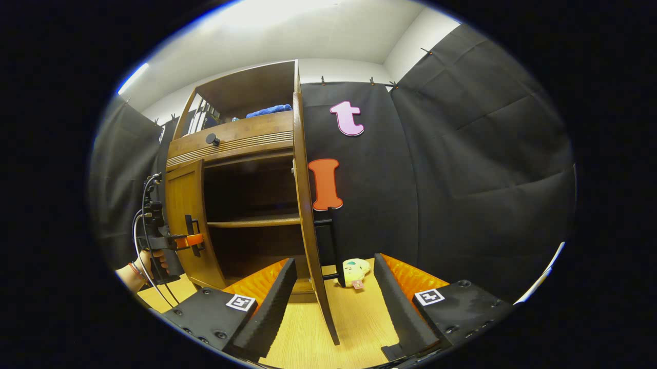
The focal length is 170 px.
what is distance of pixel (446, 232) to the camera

The camera is 25.5 inches from pixel (446, 232).

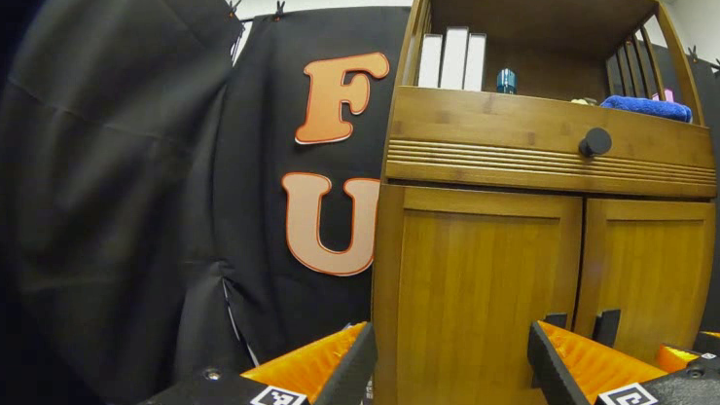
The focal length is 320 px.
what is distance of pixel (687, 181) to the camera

The camera is 10.9 inches from pixel (687, 181).

